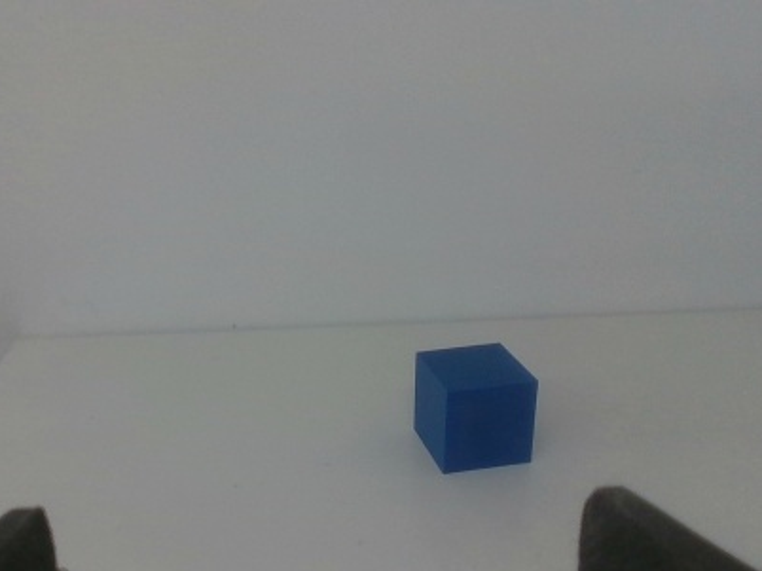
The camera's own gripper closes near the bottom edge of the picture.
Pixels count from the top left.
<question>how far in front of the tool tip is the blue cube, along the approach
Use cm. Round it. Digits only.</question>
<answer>31</answer>
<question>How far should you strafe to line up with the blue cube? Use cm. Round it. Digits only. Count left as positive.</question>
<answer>-9</answer>
